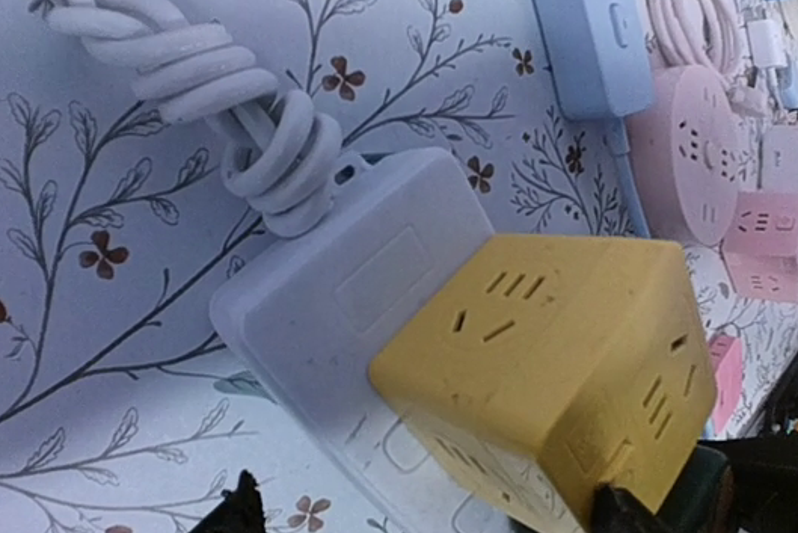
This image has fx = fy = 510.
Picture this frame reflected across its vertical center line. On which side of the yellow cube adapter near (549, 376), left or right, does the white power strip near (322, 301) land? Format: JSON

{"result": "right"}

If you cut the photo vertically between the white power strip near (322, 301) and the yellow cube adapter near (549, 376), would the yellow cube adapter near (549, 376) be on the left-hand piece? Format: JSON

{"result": "no"}

